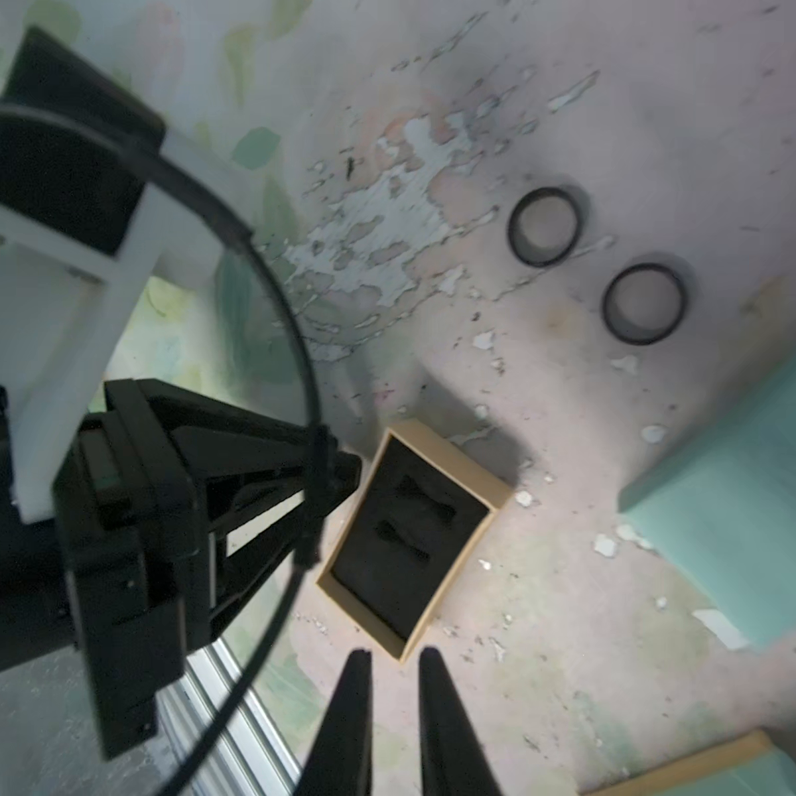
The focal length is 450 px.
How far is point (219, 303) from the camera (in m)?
0.224
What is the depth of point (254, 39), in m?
0.192
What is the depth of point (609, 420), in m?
0.152
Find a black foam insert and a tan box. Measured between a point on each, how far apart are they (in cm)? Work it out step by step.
Black foam insert: at (419, 518), depth ≈ 16.9 cm
Tan box: at (437, 452), depth ≈ 16.8 cm
Gap in the image plane ≈ 2.4 cm
Depth gap = 16.9 - 16.8 = 0.1 cm
Total distance = √(gap in the image plane² + depth gap²) = √(2.4² + 0.1²) = 2.4 cm
